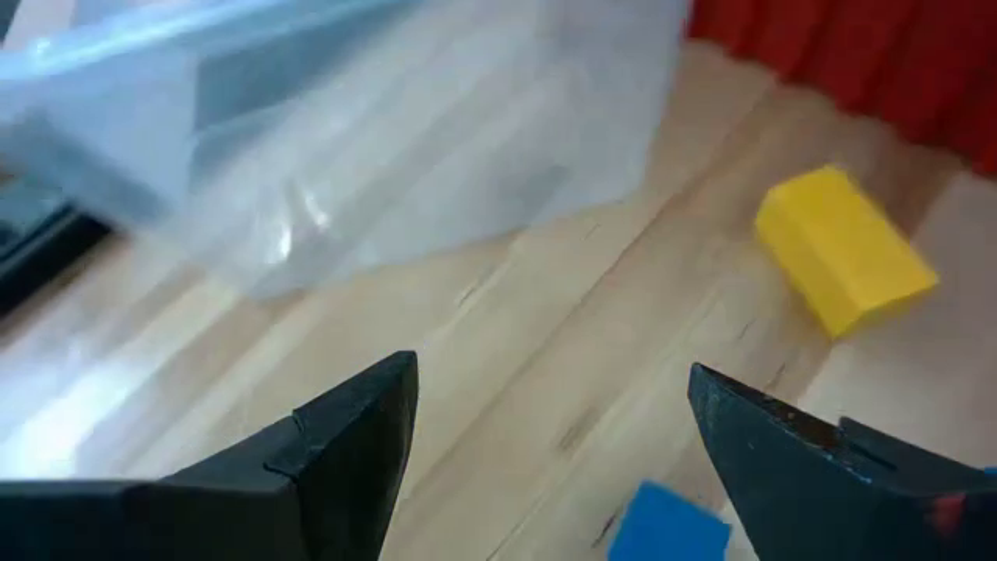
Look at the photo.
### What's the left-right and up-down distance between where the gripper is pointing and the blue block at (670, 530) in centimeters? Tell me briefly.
Approximately 4.3 cm to the right and 7.1 cm down.

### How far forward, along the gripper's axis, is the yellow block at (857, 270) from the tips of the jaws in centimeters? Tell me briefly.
Approx. 8.0 cm.

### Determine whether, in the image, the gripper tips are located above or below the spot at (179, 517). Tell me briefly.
The gripper tips appear above the spot at (179, 517) in the image.

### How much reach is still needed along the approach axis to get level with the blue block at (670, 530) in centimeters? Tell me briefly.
Looks like 2.6 cm.

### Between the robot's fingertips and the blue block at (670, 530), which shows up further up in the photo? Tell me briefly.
The robot's fingertips are further up in the photo.

